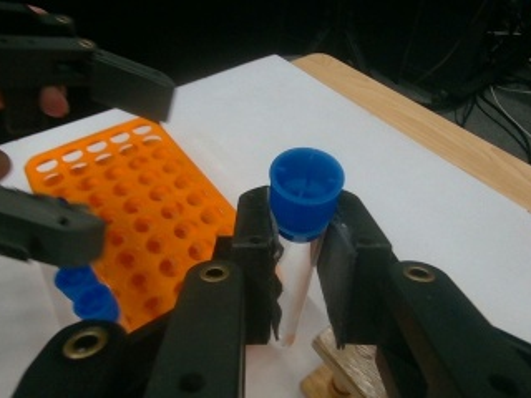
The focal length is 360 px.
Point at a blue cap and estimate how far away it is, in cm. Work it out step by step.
Pixel: (306, 169)
Opposite edges: (271, 194), (337, 194)
Span in pixels = 337 - 271 = 66 px
Actual span ≈ 1.2 cm
Distance = focal length * actual span / span in pixels = 360 * 1.2 / 66 = 6.5 cm
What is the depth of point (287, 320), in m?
0.114
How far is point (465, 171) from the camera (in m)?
0.407
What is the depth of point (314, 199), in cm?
6.6
